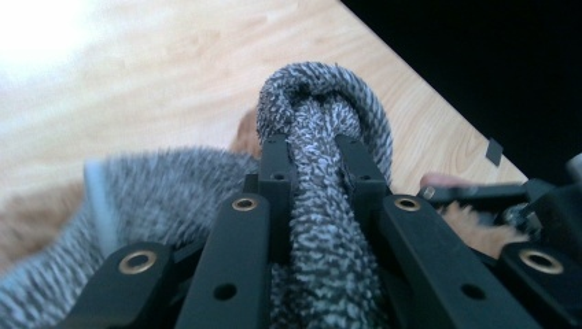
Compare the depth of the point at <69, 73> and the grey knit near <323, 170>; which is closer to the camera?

The grey knit near <323, 170>

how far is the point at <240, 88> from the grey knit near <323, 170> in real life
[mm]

203 millimeters

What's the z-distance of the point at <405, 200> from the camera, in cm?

7.7 centimeters

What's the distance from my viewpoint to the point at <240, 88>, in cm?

27.3 centimeters

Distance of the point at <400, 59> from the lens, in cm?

42.2 centimeters

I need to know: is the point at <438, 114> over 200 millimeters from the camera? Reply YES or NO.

YES

